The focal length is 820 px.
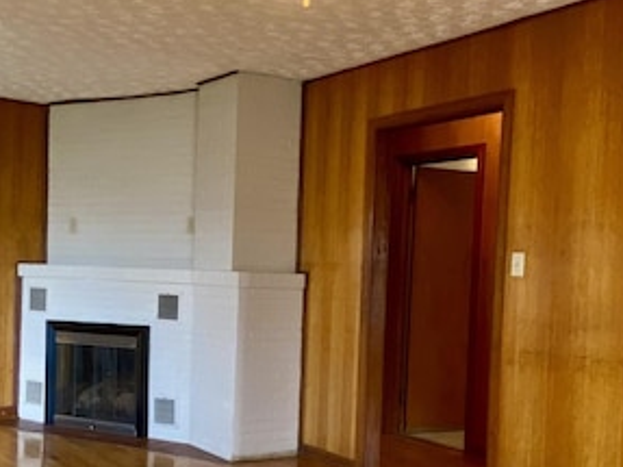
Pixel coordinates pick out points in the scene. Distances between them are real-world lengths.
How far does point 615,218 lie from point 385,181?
1.58 meters

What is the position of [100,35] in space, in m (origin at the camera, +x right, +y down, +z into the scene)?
(-1.13, -1.05, 4.41)

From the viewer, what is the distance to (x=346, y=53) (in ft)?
15.6

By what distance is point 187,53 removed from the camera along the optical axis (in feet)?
15.6

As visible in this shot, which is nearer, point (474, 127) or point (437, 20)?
point (437, 20)

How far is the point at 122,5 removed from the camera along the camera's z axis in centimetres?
390

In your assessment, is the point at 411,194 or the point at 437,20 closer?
the point at 437,20

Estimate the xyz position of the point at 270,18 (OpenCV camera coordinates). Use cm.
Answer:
(-21, -104, 411)

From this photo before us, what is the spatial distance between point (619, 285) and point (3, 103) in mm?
4567

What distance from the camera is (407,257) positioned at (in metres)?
6.26

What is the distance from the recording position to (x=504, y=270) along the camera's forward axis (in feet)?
13.6

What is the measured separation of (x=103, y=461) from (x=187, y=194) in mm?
1904

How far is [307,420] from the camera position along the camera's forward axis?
5219 millimetres

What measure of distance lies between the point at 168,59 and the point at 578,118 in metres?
2.35

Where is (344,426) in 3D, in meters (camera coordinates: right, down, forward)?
(0.19, 1.18, 4.96)

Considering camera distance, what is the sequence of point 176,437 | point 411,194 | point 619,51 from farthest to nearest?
point 411,194 → point 176,437 → point 619,51

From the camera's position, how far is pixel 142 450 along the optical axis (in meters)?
5.15

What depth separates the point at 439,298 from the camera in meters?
6.41

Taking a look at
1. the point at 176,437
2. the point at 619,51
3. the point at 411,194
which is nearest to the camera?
the point at 619,51

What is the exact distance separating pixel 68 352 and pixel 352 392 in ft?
7.24

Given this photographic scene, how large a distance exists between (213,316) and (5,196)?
6.94 feet

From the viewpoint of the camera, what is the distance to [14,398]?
6049 mm

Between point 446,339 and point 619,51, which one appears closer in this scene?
point 619,51
